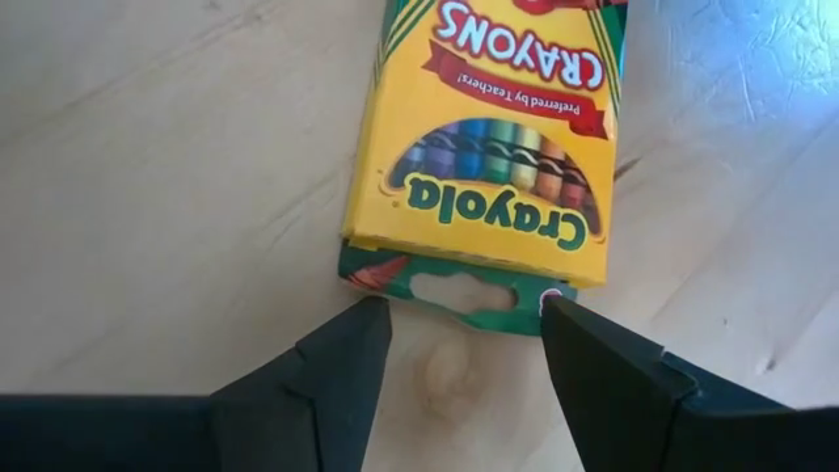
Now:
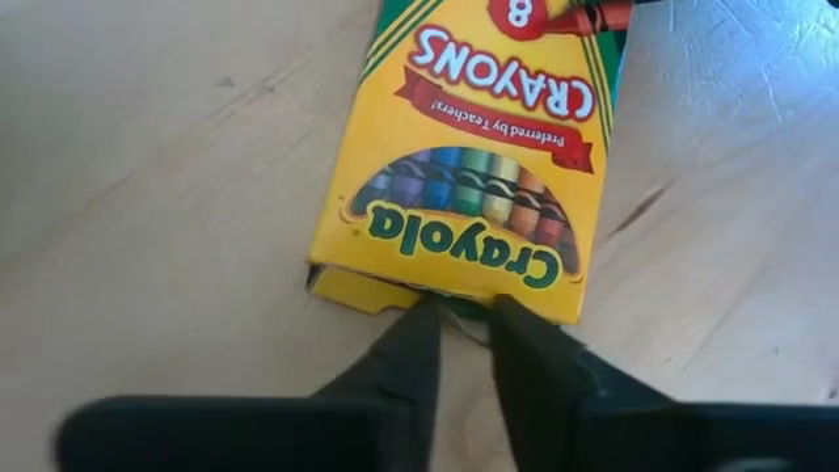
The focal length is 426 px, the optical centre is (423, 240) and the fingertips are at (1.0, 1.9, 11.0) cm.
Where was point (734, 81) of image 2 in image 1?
[711, 66]
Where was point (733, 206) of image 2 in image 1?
[703, 182]
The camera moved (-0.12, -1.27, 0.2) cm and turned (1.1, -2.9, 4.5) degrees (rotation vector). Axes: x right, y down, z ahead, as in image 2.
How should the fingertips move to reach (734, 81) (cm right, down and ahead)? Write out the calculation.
Match in image 1: (711, 66)
Lens distortion: small
Corrected for the turn = (711, 66) rotated by (-1.1, 2.9, -4.5) degrees = (726, 46)
Shift in y = 46 - 81 = -35 px
Pixels from centre = 46 - 240 = -194 px
Depth = (focal length * move down - pixels from centre * move ahead) / shift = (426 * (-1.27) - (-194) * 0.2) / (-35) = (-541.02 - (-38.8)) / (-35) = -502.22 / (-35) = 14.3 cm
Right of the camera: about 10.6 cm
Down from the camera: about -5.4 cm
From the fingertips = (right, down, depth) - fingertips = (10.6, -5.4, 14.3) - (1.0, 1.9, 11.0) = (9.6, -7.3, 3.3) cm
Is that point where the fingertips would close? no
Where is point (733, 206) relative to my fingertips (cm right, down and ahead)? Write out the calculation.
Match in image 1: (703, 182)
Lens distortion: small
Corrected for the turn = (703, 182) rotated by (-1.1, 2.9, -4.5) degrees = (729, 165)
Shift in y = 165 - 206 = -41 px
Pixels from centre = 165 - 240 = -75 px
Depth = (focal length * move down - pixels from centre * move ahead) / shift = (426 * (-1.27) - (-75) * 0.2) / (-41) = (-541.02 - (-15)) / (-41) = -526.02 / (-41) = 12.8 cm
Right of the camera = (x - centre x) * depth / focal length = (733 - 423) * 12.8 / 426 = 9.3 cm
Down from the camera = (y - centre y) * depth / focal length = (206 - 240) * 12.8 / 426 = -1.0 cm
From the fingertips = (right, down, depth) - fingertips = (9.3, -1.0, 12.8) - (1.0, 1.9, 11.0) = (8.3, -2.9, 1.8) cm
Is that point where the fingertips would close? no
